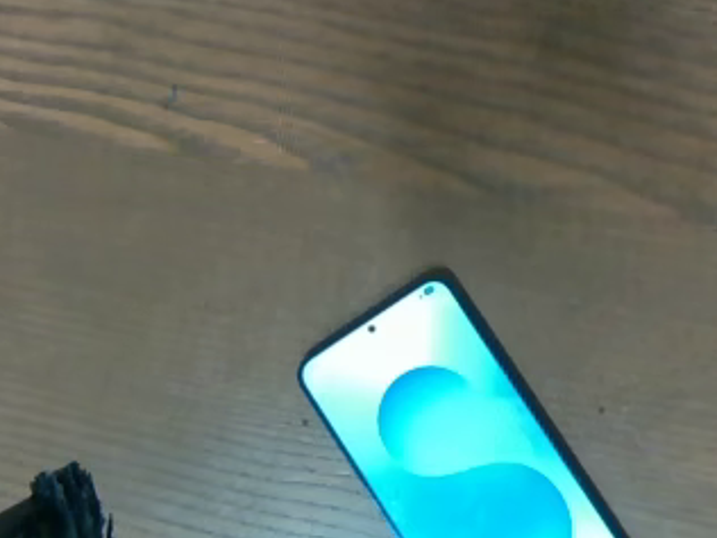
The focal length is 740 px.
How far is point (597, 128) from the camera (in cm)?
31.9
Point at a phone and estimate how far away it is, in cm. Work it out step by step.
Pixel: (504, 525)
Edges: (396, 530), (554, 428)
Size in the image = sqrt((554 - 396)^2 + (530 - 428)^2) = 188 px
Physical size: about 7.6 cm
Distance from the camera = focal length * physical size / size in the image = 740 * 7.6 / 188 = 29.9 cm
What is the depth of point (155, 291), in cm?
31.6
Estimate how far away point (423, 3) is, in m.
0.33
